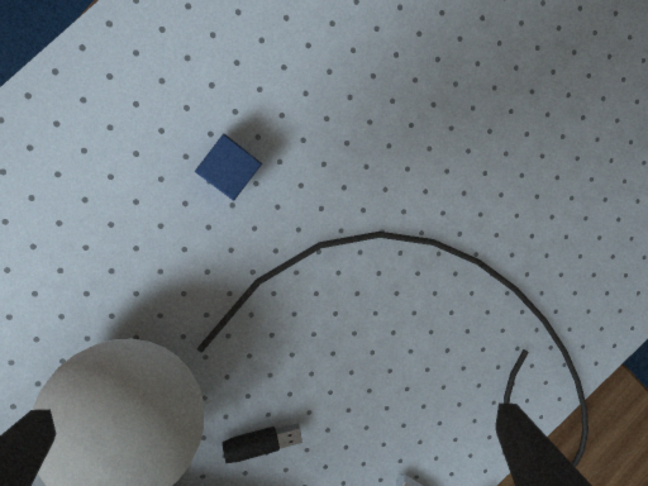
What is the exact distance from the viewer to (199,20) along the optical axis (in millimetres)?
225

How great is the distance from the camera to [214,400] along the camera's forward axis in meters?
0.26

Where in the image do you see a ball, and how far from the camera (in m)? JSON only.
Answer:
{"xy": [122, 417], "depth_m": 0.186}

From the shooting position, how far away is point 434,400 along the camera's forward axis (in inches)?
11.20

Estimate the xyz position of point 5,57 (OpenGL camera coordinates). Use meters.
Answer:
(-0.449, 0.262, -0.736)

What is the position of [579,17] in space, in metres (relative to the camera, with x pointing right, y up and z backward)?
(0.129, 0.114, -0.263)

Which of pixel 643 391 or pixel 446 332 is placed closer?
pixel 446 332

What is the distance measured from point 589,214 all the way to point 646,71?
0.08 meters

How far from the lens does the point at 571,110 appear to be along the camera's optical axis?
0.890 ft

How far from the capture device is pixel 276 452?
0.27 metres

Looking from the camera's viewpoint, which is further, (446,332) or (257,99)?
(446,332)

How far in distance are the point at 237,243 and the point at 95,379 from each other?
85mm

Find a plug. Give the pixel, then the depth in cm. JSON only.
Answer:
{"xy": [261, 443], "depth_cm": 25.4}

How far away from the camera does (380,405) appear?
278 mm

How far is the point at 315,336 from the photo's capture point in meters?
0.26

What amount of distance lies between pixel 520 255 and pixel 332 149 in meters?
0.12

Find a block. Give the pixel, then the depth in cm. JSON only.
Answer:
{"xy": [228, 167], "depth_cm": 21.9}

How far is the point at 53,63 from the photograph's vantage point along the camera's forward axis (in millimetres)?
216

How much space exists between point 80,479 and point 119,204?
4.37 inches
